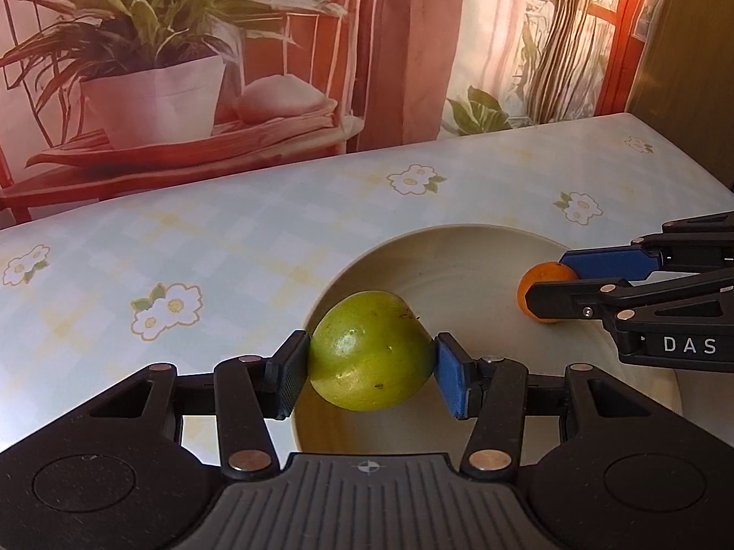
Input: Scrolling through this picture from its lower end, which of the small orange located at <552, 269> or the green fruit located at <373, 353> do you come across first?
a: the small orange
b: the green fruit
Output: b: the green fruit
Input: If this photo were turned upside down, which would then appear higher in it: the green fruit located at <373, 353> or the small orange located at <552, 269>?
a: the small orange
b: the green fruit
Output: b: the green fruit
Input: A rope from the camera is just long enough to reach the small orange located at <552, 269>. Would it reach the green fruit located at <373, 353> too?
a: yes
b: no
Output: a: yes
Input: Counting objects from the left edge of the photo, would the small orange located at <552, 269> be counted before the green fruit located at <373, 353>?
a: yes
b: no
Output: b: no
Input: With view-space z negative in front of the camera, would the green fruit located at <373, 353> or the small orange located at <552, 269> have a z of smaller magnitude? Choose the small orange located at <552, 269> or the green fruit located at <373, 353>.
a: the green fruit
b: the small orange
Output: a: the green fruit
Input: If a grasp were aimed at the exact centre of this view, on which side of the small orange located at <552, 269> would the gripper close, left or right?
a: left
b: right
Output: a: left
